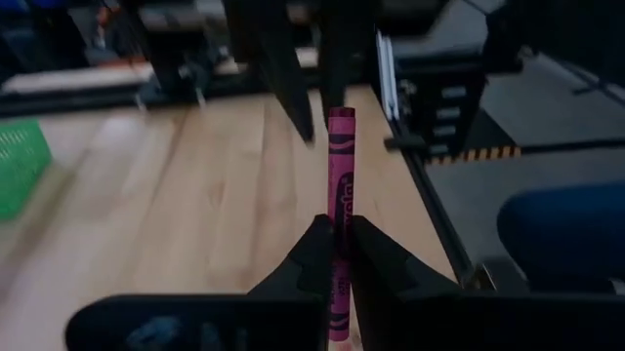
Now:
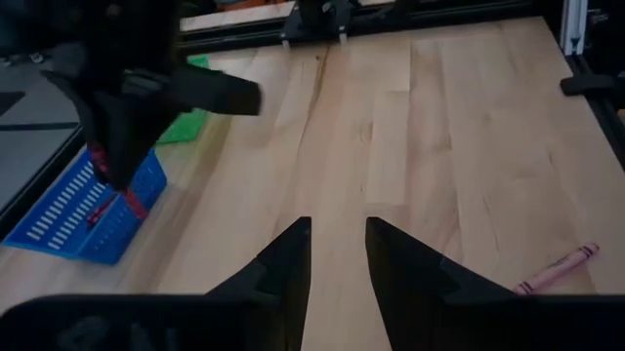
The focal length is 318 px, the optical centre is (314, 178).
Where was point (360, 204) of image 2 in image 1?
[204, 271]
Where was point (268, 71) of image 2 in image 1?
[119, 134]
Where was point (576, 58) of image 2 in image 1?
[395, 122]
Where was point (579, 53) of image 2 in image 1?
[397, 117]
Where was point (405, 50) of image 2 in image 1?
[260, 112]
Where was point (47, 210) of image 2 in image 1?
out of view
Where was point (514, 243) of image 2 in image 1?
hidden
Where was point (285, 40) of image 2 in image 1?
[141, 103]
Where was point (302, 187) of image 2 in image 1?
[143, 260]
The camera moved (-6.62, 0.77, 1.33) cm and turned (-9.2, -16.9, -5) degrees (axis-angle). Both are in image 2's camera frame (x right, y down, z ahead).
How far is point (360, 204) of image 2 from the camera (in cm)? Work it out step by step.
Same point in image 1: (204, 271)
Lens distortion: small
With the camera's turn undone = (204, 271) rotated by (9.2, 16.9, 5) degrees = (299, 209)
Shift in x = 299 - 360 = -61 px
Pixels from centre = 299 - 314 = -15 px
Depth = (focal length * move right - pixels from centre * move ahead) / shift = (318 * (-6.62) - (-15) * 1.33) / (-61) = (-2105.16 - (-19.95)) / (-61) = -2085.21 / (-61) = 34.2 cm
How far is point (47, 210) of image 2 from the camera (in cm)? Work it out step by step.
Same point in image 1: out of view, so can't triangulate
Estimated depth ≈ 37.1 cm
